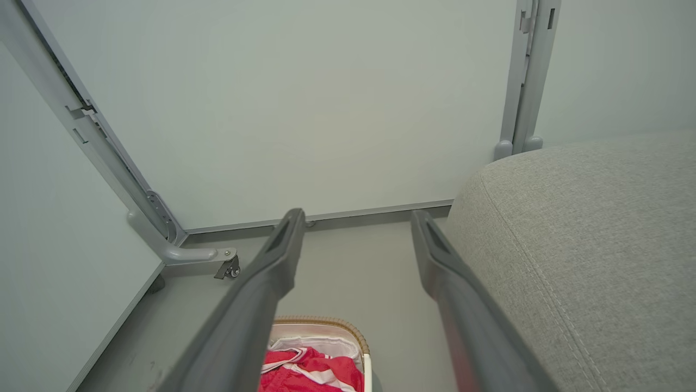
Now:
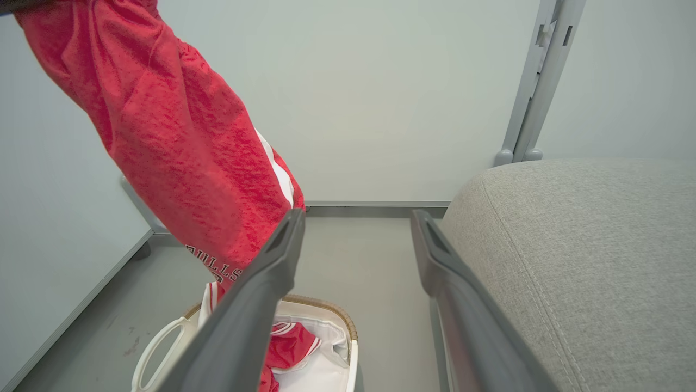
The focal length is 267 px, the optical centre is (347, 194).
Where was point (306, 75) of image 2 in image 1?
[295, 92]
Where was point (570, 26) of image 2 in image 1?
[552, 8]
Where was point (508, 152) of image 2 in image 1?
[507, 143]
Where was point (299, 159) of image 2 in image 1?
[298, 175]
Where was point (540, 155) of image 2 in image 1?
[541, 142]
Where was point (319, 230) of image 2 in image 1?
[326, 242]
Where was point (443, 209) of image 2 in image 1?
[446, 209]
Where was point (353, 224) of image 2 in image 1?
[360, 233]
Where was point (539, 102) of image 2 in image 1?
[532, 87]
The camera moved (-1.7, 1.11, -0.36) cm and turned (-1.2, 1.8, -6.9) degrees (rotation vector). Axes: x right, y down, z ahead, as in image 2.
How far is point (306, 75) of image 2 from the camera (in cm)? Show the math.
Match in image 1: (295, 92)
Lens distortion: small
With the camera's turn undone = (295, 92) rotated by (1.2, -1.8, 6.9) degrees = (299, 79)
Shift in x = 299 - 306 = -7 px, too small to triangulate
Depth by eye ≈ 60.3 cm
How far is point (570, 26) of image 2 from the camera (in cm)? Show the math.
Match in image 1: (552, 8)
Lens distortion: too large to triangulate
Depth by eye ≈ 50.4 cm
